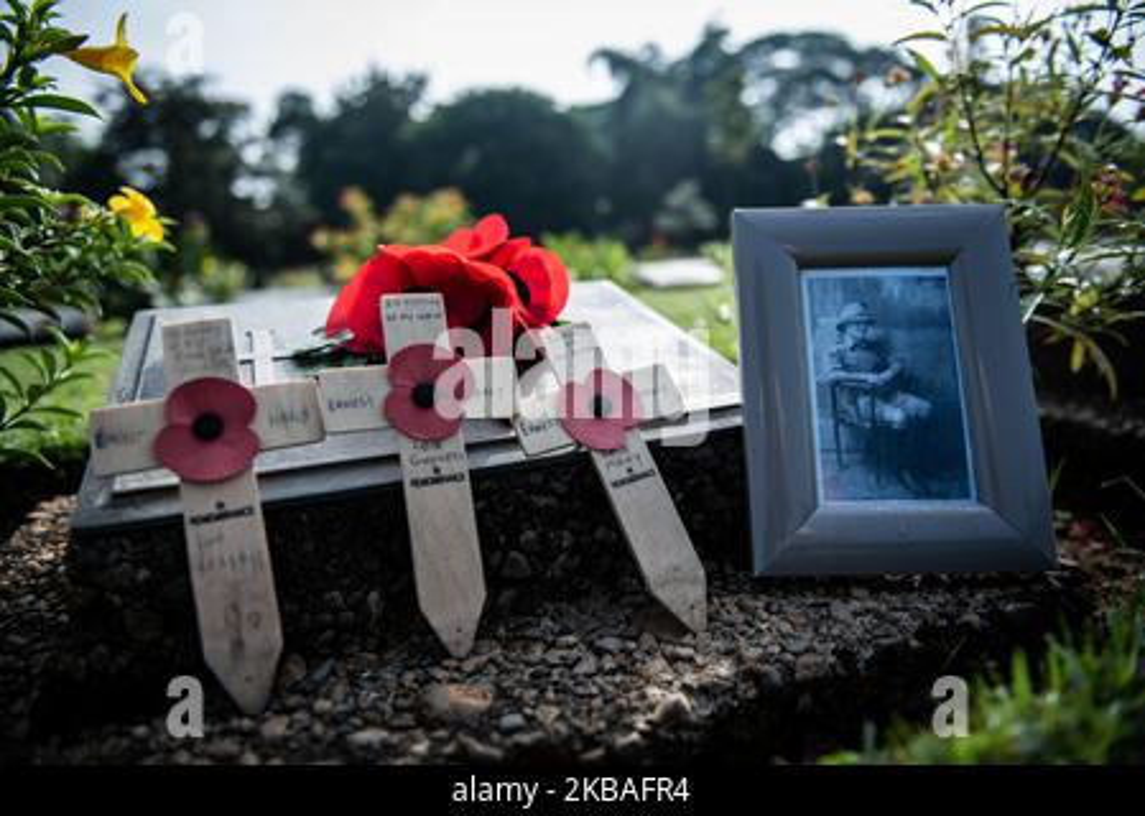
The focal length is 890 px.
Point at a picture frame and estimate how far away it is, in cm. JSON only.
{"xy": [888, 393], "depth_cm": 53.0}
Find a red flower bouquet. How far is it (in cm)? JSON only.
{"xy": [457, 281], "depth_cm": 53.6}
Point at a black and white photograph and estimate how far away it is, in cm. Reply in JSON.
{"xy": [886, 386], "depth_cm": 53.1}
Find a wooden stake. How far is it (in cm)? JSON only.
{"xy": [220, 503], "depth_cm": 42.9}
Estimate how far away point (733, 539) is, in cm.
56.1
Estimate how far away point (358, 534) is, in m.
0.471
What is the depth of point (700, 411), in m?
0.554
